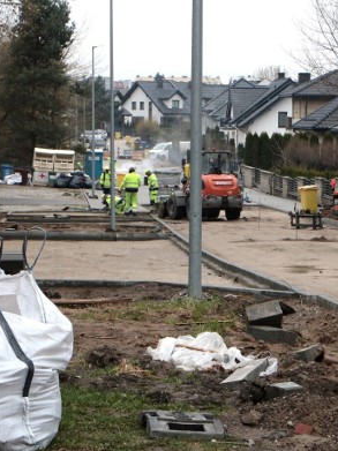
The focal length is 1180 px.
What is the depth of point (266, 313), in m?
11.78
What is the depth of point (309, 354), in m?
9.93
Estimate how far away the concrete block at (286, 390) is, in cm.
813.3
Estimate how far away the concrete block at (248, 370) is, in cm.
868.8
